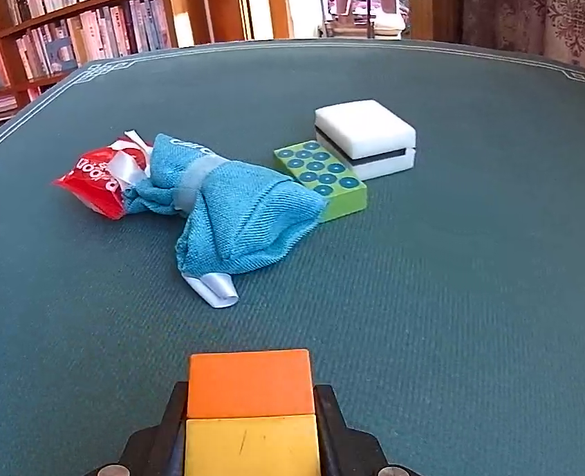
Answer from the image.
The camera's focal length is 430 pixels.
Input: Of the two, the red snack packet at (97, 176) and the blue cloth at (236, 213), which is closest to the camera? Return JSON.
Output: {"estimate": "blue cloth"}
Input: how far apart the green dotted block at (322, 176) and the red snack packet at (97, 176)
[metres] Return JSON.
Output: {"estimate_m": 0.130}
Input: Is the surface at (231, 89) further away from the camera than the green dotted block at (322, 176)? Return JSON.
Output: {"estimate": true}
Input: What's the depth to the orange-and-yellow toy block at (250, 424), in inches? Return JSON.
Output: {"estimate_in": 3.6}
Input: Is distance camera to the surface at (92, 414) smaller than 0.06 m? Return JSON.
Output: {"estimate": false}
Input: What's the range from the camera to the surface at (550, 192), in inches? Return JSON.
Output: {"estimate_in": 9.1}
